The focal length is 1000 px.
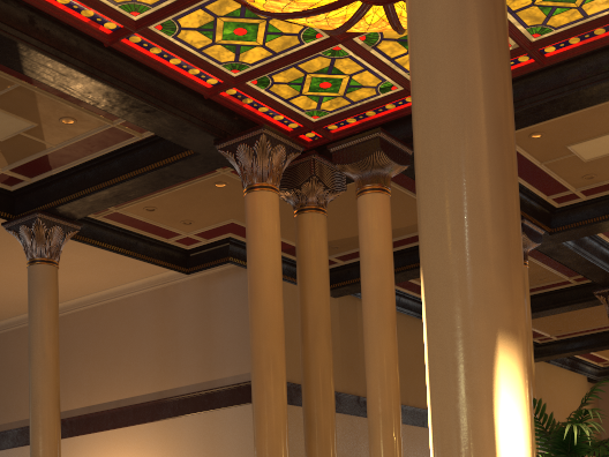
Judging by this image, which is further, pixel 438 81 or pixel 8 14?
pixel 8 14

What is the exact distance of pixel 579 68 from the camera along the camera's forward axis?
10.0m

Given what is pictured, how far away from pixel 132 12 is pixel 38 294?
4439 millimetres

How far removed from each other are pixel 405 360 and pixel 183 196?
6427 millimetres

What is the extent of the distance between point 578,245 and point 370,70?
5.88m

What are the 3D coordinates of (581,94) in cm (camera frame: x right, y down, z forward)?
(267, -128, 1009)

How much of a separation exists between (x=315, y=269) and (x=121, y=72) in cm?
278

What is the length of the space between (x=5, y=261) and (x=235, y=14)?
767cm

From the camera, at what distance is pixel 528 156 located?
12.2 metres

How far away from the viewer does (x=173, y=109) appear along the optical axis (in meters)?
10.3

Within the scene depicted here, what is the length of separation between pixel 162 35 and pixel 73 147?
2586 mm

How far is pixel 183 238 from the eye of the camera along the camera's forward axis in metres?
14.5

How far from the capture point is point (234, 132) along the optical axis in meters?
10.9

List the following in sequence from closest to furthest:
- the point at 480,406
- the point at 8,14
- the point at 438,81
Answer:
the point at 480,406 < the point at 438,81 < the point at 8,14

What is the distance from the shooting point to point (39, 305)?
12317mm

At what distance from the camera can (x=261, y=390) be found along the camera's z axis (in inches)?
389

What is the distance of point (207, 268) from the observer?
48.6ft

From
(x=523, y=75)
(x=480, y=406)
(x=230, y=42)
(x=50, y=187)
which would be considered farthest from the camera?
(x=50, y=187)

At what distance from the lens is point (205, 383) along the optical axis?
1528cm

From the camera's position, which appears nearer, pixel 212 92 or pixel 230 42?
pixel 230 42

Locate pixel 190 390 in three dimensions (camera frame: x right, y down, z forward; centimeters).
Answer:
(-173, 245, 1544)

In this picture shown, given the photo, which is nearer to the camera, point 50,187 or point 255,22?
point 255,22

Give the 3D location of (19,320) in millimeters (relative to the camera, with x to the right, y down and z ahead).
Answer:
(-5023, 1644, 18315)
